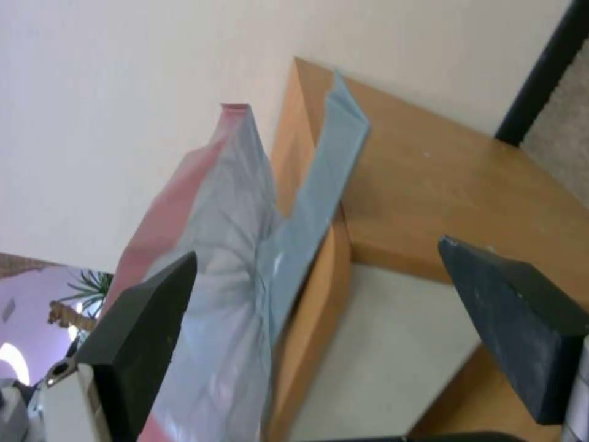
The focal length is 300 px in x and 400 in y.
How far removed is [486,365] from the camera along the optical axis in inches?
18.91

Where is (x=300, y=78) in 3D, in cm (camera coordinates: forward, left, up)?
(41.3, -0.7, 14.7)

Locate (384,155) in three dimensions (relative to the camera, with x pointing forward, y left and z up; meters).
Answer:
(0.341, -0.102, 0.056)

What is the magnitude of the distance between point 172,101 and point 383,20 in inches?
13.91

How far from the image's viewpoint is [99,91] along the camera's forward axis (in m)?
0.463

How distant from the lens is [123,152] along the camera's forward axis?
513mm

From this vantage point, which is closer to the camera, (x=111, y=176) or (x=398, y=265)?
(x=398, y=265)

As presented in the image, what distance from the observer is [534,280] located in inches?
3.43

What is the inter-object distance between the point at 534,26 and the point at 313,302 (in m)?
0.580

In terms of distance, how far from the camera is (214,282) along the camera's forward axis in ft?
0.827

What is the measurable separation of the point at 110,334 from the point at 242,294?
187mm

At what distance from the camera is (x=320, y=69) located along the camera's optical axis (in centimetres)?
48.1

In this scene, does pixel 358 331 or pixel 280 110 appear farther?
pixel 280 110

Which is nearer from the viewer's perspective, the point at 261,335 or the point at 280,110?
the point at 261,335

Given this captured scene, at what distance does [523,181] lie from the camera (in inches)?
18.00

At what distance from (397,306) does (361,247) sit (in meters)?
0.062

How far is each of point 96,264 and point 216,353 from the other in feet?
1.639

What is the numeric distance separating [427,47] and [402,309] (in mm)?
402

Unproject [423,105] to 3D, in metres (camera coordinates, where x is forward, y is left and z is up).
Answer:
(0.553, -0.237, 0.161)

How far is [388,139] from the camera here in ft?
1.244

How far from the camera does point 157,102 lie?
1.585ft
